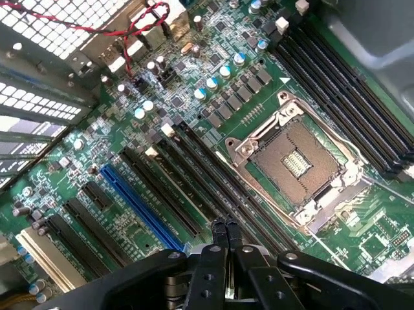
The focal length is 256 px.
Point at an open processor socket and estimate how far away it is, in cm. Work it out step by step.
Location: (301, 165)
Endpoints: (261, 125), (338, 203)
Apparent span = sqrt((338 - 261)^2 + (203 - 125)^2) = 110 px
Actual span ≈ 8.4 cm
Distance = focal length * actual span / apparent span = 256 * 8.4 / 110 = 19.5 cm
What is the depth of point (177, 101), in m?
0.20
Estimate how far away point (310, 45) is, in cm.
19.9
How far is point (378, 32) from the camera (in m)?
0.17
